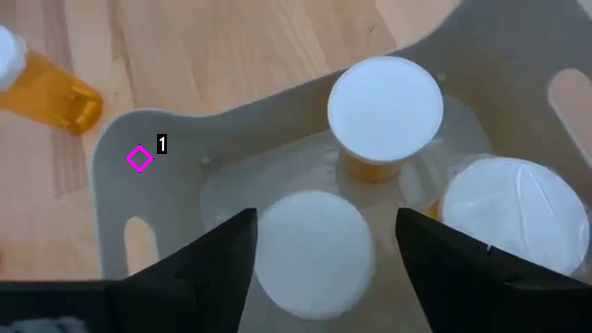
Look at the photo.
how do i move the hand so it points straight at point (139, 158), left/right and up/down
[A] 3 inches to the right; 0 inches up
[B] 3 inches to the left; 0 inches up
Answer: [B] 3 inches to the left; 0 inches up
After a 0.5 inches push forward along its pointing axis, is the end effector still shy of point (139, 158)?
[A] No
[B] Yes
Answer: [B] Yes
